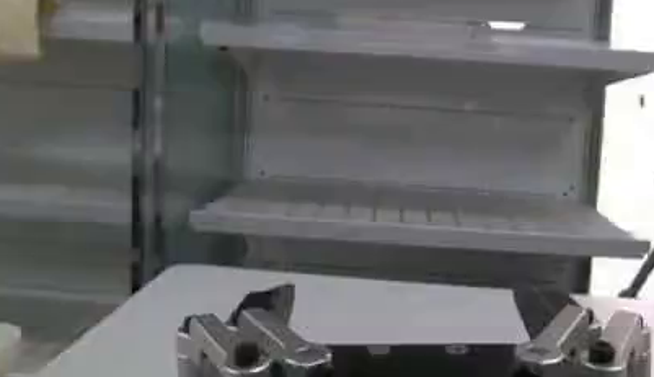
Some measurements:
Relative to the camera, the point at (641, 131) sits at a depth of 134.1 centimeters.
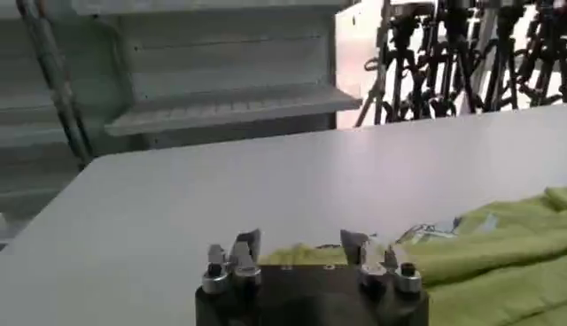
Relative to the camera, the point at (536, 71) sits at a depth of 146.2 centimeters.
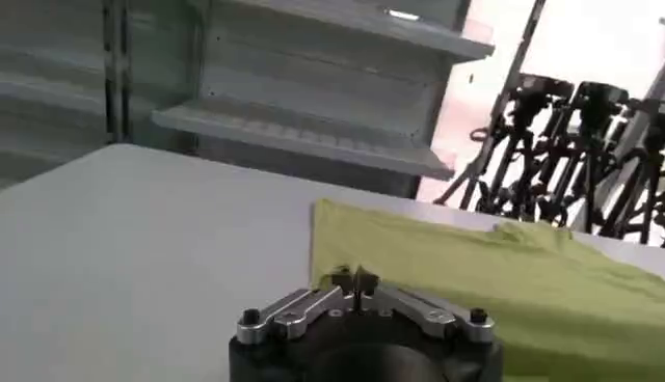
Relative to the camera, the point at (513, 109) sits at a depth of 117.3 centimeters.
